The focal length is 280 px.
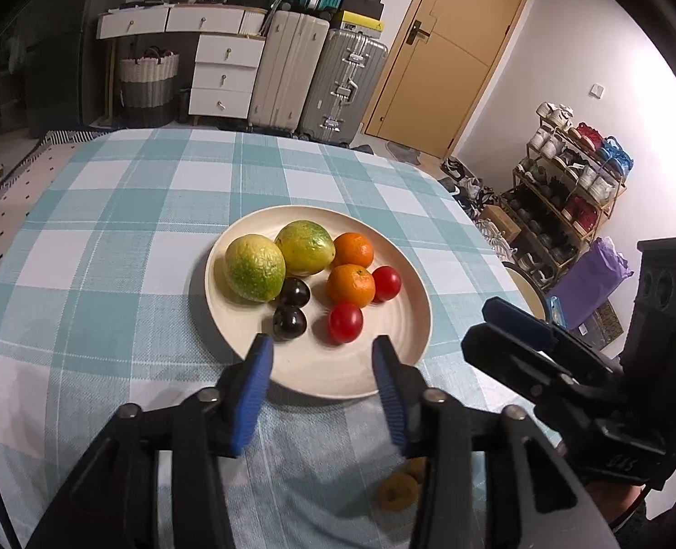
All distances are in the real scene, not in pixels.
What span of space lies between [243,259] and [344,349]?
0.344 ft

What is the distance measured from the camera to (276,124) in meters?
1.376

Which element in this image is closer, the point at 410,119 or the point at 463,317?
the point at 463,317

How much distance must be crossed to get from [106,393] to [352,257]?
0.232 metres

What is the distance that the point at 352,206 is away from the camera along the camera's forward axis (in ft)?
1.214

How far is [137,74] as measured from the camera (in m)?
0.857

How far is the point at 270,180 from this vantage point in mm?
348

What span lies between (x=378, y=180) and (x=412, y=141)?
201.7cm

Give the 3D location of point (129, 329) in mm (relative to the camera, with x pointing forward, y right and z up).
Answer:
(164, -155, -42)

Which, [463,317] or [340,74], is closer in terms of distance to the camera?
[463,317]

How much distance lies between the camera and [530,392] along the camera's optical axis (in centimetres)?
8.7

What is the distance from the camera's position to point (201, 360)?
0.572 feet

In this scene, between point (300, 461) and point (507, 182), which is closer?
point (300, 461)

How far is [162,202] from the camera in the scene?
0.257 m

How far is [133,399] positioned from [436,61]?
2.384 m

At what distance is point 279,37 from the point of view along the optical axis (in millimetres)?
982

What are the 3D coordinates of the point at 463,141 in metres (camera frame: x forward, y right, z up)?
(2.134, 1.141, 1.178)

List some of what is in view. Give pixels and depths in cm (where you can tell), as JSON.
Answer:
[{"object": "round table", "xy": [103, 239], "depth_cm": 19.9}, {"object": "cream plate", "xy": [367, 371]}]
